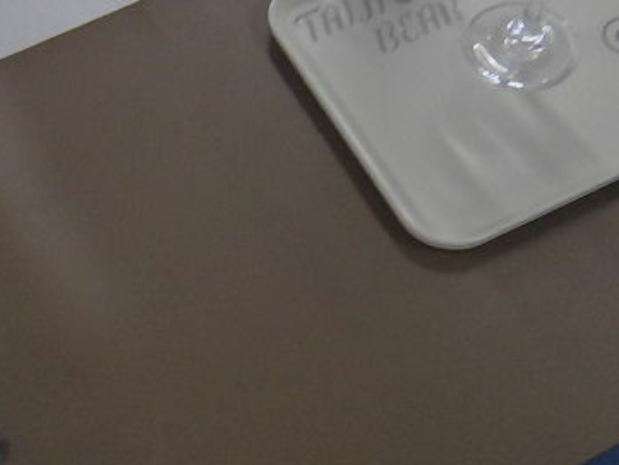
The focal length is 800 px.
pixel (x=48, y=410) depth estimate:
39.0 cm
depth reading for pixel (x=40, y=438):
38.4 cm
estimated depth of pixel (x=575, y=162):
45.6 cm
